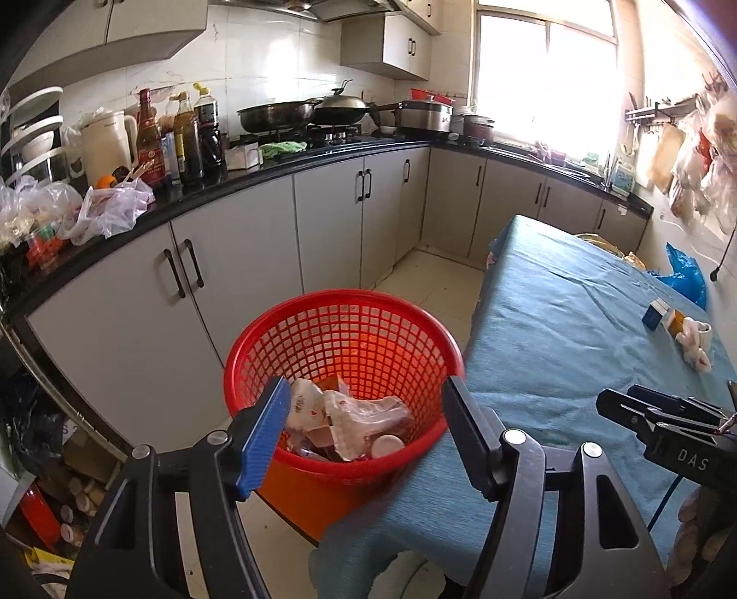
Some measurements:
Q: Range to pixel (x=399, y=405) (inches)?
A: 11.5in
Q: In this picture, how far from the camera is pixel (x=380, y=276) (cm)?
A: 154.6cm
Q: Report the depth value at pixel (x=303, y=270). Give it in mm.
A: 954mm
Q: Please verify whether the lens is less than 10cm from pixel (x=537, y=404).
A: no
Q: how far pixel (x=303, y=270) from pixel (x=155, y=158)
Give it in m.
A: 0.611m
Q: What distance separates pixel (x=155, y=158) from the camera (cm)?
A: 47.9cm
